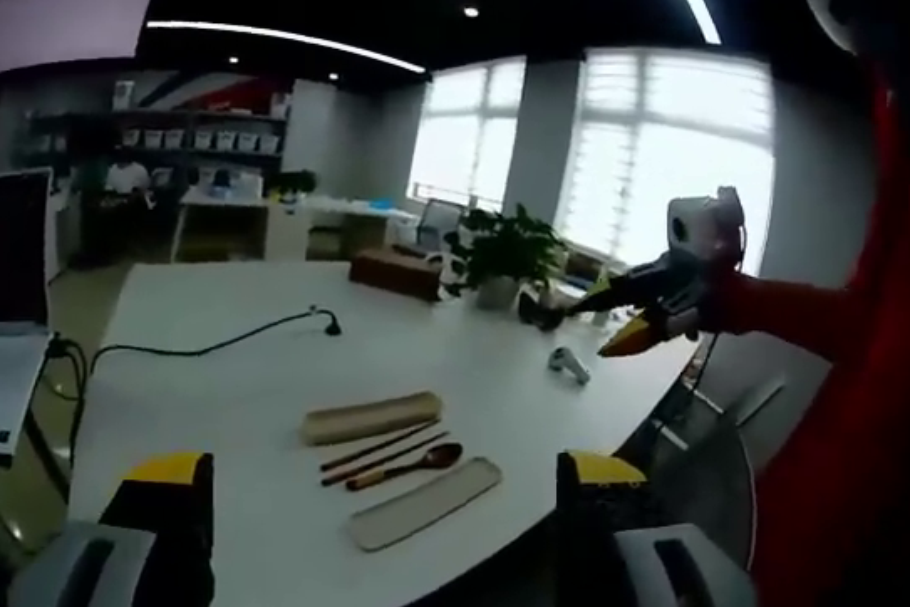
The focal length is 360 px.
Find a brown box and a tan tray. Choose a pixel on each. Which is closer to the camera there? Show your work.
Brown box: at (387, 270), depth: about 120.9 cm
Tan tray: at (342, 425), depth: about 51.9 cm
Depths: 51.9 < 120.9
Answer: tan tray
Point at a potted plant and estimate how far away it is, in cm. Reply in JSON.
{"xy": [510, 250], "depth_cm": 120.7}
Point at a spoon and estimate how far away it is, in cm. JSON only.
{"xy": [439, 458], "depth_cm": 48.3}
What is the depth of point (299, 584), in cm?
26.0
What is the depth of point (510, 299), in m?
1.23
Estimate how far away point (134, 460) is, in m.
0.33
